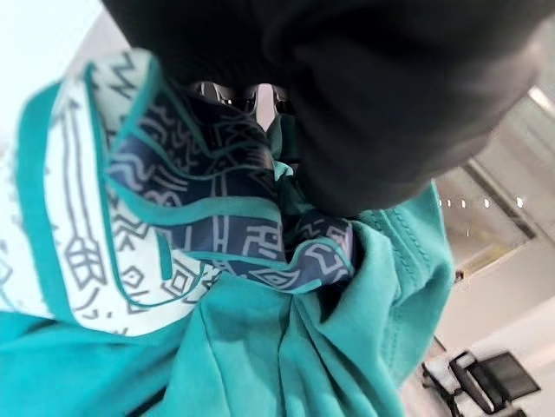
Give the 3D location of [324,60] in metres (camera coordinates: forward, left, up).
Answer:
(0.061, -0.009, 0.036)

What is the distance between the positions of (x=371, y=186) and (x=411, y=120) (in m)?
0.024

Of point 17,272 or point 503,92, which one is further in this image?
point 17,272

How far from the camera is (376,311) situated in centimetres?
7.9

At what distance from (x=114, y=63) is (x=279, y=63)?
41 mm

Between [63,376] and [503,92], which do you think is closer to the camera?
[503,92]

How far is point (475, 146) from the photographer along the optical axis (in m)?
0.077

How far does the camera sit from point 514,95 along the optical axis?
0.064 metres

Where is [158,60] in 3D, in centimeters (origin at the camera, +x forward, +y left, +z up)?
(7.9, 3.7, 4.8)

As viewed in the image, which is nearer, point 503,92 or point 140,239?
point 503,92

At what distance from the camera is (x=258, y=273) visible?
76 millimetres

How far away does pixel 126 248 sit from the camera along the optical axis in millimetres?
85

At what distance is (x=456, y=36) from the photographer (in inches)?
1.95

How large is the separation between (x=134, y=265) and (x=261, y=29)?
3.03 inches

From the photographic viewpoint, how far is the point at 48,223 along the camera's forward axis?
0.259 feet

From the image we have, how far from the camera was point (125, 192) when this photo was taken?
0.242 ft

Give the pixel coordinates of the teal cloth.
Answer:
(286,365)
